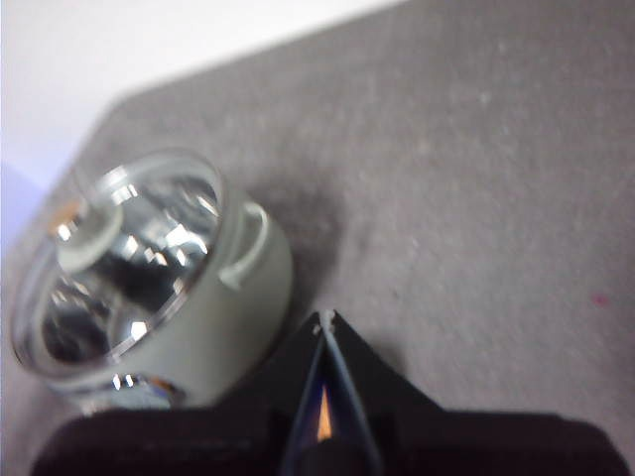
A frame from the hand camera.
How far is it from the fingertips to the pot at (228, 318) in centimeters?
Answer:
24.9 cm
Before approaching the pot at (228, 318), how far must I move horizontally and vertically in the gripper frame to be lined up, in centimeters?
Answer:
7.8 cm to the left and 12.3 cm down
